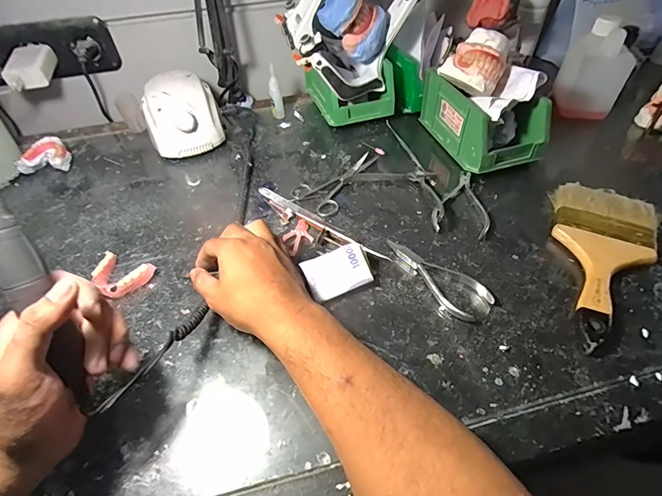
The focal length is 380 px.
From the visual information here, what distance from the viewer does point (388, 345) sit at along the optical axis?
0.363 m

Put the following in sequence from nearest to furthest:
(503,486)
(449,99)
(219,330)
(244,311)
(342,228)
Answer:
(503,486)
(244,311)
(219,330)
(342,228)
(449,99)

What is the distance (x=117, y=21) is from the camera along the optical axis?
1.842ft

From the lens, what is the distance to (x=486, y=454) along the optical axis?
0.251 metres

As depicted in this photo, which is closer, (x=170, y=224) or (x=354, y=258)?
(x=354, y=258)

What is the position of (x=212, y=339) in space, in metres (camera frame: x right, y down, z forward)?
(-0.115, 0.088, 0.371)

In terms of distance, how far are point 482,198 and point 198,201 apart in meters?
0.370

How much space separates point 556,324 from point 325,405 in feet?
0.793

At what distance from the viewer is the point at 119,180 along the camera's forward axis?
21.54 inches

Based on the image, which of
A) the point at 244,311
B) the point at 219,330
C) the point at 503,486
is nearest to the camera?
the point at 503,486

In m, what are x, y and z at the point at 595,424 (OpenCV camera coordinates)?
(0.212, 0.142, 0.315)

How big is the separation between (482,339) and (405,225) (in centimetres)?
16.1

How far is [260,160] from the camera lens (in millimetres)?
560

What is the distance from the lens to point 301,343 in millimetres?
295

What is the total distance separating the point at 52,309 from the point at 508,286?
39.4cm

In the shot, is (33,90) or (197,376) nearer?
(197,376)

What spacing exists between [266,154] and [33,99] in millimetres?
373

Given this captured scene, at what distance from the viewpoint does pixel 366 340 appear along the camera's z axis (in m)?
0.365

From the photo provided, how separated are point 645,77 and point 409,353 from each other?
2.552ft

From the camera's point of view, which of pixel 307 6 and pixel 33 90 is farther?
pixel 33 90

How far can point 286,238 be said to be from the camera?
0.448m

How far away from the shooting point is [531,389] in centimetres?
33.3

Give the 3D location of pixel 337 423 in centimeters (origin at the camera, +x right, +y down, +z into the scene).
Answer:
(0.5, 12.2, 27.1)
